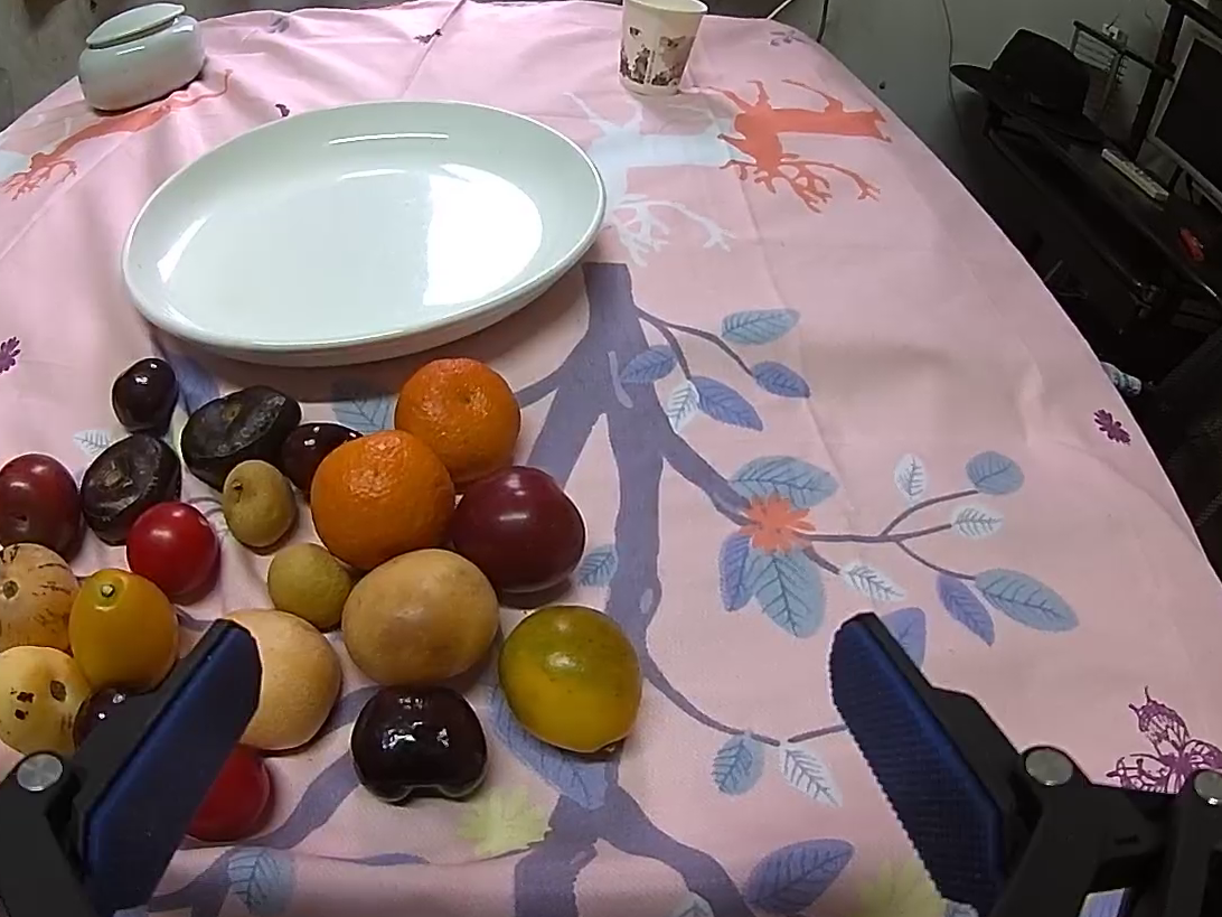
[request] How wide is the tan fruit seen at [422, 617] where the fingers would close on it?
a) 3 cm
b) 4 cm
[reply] b
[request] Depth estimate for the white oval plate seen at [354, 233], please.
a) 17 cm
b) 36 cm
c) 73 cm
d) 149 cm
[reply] b
